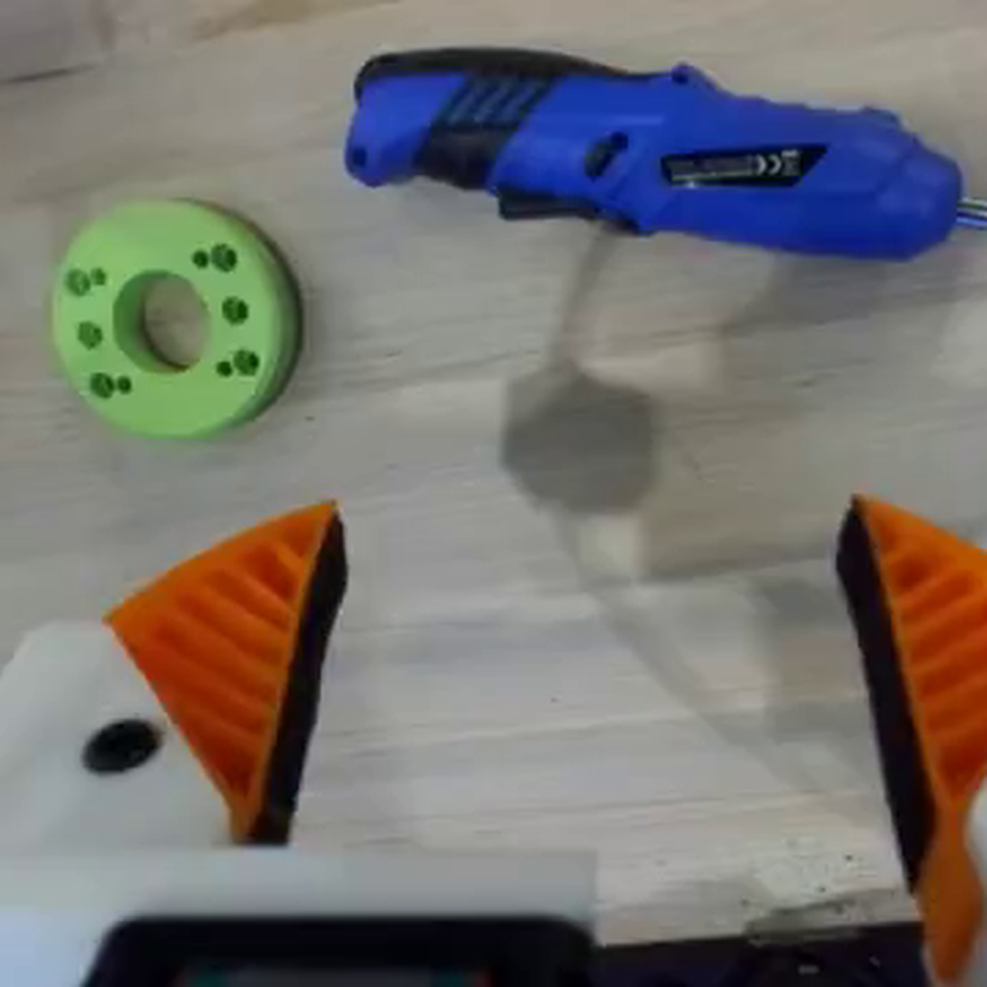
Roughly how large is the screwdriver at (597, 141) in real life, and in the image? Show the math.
True size: about 19.8 cm
Edges: (354, 113), (961, 185)
Size in pixels = sqrt((961 - 354)^2 + (185 - 113)^2) = 611 px
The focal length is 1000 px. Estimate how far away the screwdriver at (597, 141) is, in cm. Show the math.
Depth = focal length * true size / size in pixels = 1000 * 19.8 / 611 = 32.4 cm
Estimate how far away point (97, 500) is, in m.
0.406
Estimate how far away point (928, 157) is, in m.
0.314
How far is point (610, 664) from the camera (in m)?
0.397
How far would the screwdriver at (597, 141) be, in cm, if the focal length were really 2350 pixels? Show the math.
Depth = focal length * true size / size in pixels = 2350 * 19.8 / 611 = 76.2 cm
